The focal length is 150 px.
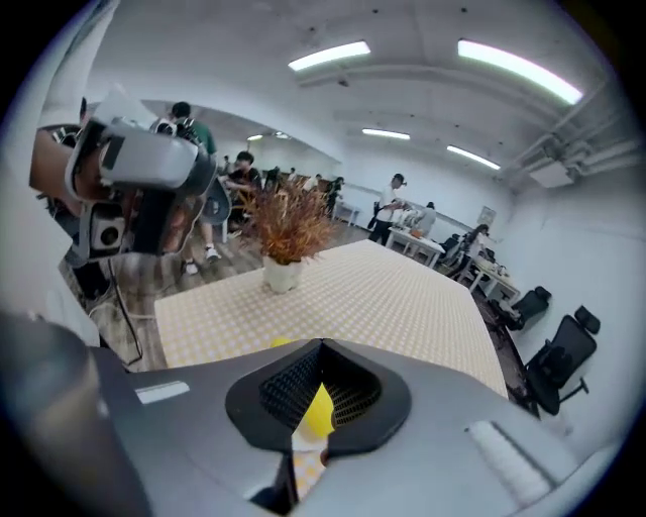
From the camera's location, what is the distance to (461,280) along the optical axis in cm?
305.8

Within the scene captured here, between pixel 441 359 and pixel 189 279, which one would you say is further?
pixel 189 279

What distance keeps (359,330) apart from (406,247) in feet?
13.697

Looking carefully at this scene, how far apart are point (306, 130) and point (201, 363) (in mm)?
4402

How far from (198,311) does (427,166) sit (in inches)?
206.59

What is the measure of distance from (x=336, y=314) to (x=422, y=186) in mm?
4872

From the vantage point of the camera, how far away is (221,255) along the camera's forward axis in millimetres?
1740

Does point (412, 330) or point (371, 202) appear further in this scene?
point (371, 202)

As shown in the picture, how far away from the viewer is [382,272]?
2.070 feet

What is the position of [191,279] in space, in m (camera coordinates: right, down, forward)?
(-1.325, 0.191, 1.246)

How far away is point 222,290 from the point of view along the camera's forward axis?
1.023 ft

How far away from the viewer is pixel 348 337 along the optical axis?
28.9 centimetres

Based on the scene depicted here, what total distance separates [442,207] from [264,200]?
4920mm

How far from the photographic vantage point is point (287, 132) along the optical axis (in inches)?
108.61

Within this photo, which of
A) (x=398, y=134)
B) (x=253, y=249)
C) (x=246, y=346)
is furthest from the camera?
(x=398, y=134)

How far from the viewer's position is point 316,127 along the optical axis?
3203 mm

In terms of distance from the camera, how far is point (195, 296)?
269 millimetres

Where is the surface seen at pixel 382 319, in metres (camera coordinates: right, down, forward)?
(0.153, 0.154, 0.367)

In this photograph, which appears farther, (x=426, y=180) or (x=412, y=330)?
(x=426, y=180)

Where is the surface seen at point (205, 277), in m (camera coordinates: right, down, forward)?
(-1.211, 0.175, 1.338)

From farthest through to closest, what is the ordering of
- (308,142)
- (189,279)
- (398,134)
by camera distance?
1. (308,142)
2. (398,134)
3. (189,279)

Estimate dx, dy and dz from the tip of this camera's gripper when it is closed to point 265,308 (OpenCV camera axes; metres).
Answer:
(-0.114, 0.050, 0.199)

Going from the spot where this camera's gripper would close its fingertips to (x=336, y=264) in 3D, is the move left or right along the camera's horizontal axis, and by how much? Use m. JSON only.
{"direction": "right", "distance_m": 0.058}

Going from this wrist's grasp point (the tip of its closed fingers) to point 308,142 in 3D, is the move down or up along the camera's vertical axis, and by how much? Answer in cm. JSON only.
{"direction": "up", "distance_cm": 302.7}

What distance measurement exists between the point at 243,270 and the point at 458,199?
5.172m

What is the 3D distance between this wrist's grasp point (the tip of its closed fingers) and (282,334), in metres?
0.188

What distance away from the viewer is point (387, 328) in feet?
1.121
